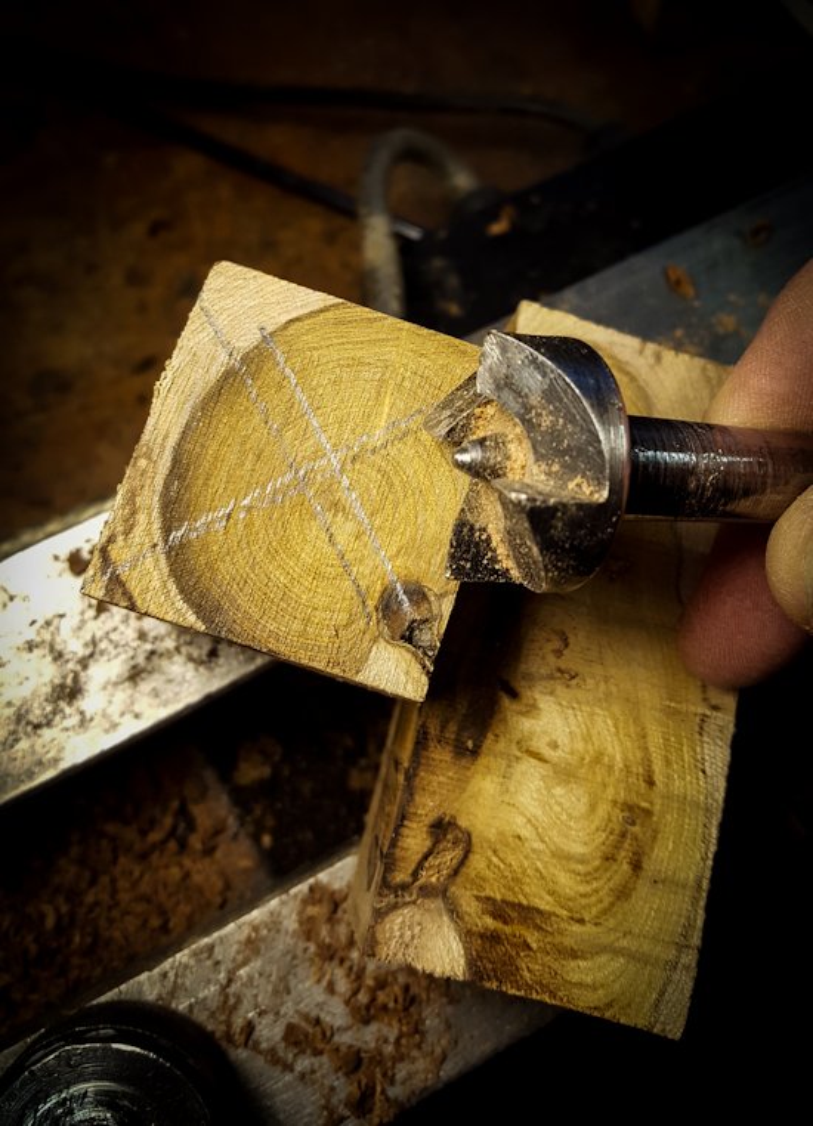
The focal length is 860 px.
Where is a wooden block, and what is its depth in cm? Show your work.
Location: (560, 772)
Edges: (513, 990), (649, 346)
Apparent size = √((649 - 513)² + (990 - 346)²) = 658 px
Physical size ≈ 9.5 cm
Depth = focal length × physical size / apparent size = 860 × 9.5 / 658 = 12.4 cm
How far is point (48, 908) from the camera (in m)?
0.175
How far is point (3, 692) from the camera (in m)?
0.137
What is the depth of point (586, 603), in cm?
12.9
